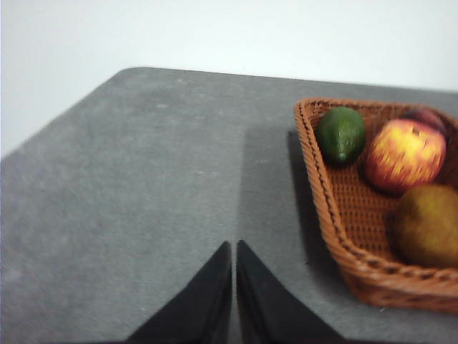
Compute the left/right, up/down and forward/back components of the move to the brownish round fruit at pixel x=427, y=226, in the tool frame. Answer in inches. Right by 5.6 inches / down by 2.0 inches / forward by 4.3 inches
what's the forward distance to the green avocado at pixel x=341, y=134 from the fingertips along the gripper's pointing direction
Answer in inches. 9.6 inches
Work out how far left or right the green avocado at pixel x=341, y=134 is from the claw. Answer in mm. Right by 117 millimeters
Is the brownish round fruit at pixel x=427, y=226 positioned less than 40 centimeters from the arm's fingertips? Yep
